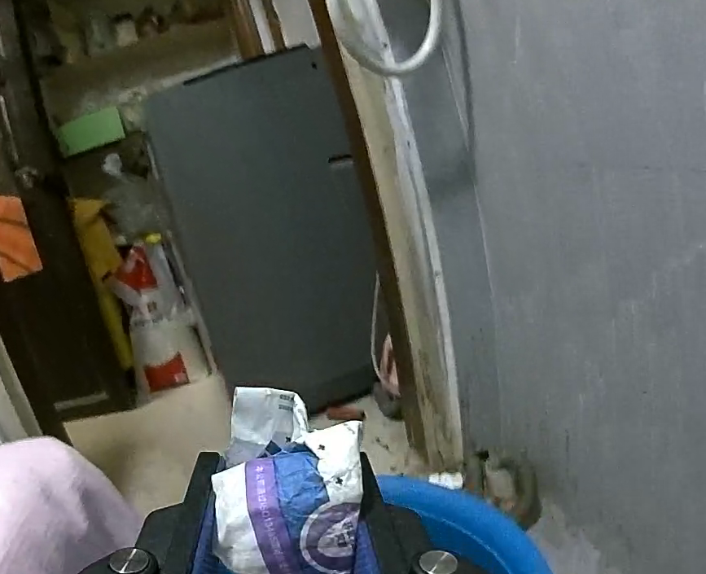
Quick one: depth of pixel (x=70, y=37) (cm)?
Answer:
158.5
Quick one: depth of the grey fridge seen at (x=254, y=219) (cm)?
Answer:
106.9
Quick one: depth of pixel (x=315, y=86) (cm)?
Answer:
108.0
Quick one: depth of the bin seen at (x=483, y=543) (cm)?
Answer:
25.4
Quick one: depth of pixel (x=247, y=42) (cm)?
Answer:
175.3
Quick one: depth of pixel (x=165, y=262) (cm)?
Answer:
159.1
